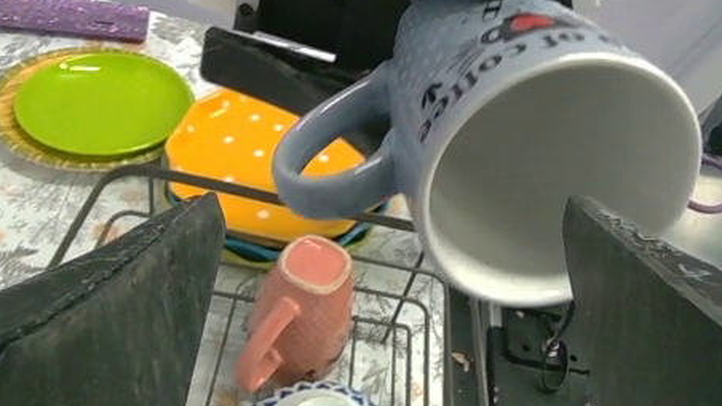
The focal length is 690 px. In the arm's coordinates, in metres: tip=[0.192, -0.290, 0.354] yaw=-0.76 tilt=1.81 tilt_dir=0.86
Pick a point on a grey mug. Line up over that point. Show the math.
Grey mug: at (535, 117)
Spot straight below the gripper: below the image
Error right in the image ≈ 0.034 m
Error up in the image ≈ 0.027 m
Image right, in the arm's axes = (cos(yaw), sin(yaw)) = (cos(-0.76), sin(-0.76)) = (0.725, -0.689)
Image up, in the arm's axes = (-sin(yaw), cos(yaw)) = (0.689, 0.725)
Move = error right * image right + error up * image up = 0.034 * (0.725, -0.689) + 0.027 * (0.689, 0.725) = (0.043, -0.004) m
Target = tip + move = (0.192, -0.290) + (0.043, -0.004) = (0.235, -0.294) m
Length of the move = sqrt(0.043^2 + (-0.004)^2) = 0.043 m
Lined up before moving (within 0.02 m)? 0.043 >= 0.02, so no
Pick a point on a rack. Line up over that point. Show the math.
Rack: at (390, 365)
Spot straight below the gripper: below the image
Error right in the image ≈ 0.074 m
Error up in the image ≈ 0.200 m
Image right, in the arm's axes = (cos(yaw), sin(yaw)) = (cos(-0.76), sin(-0.76)) = (0.725, -0.689)
Image up, in the arm's axes = (-sin(yaw), cos(yaw)) = (0.689, 0.725)
Move = error right * image right + error up * image up = 0.074 * (0.725, -0.689) + 0.200 * (0.689, 0.725) = (0.191, 0.094) m
Target = tip + move = (0.192, -0.290) + (0.191, 0.094) = (0.383, -0.196) m
Length of the move = sqrt(0.191^2 + 0.094^2) = 0.213 m
Lined up before moving (within 0.02 m)? 0.213 >= 0.02, so no
